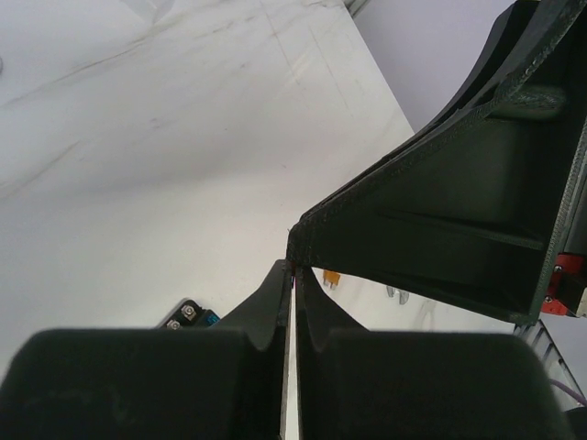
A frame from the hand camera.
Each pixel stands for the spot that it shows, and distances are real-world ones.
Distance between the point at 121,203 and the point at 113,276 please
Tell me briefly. Somewhere around 5.7 cm.
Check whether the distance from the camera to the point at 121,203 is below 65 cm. yes
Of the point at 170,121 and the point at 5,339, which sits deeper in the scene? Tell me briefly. The point at 170,121 is the farther one.
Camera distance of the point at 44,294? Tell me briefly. Roughly 21.9 cm from the viewpoint.
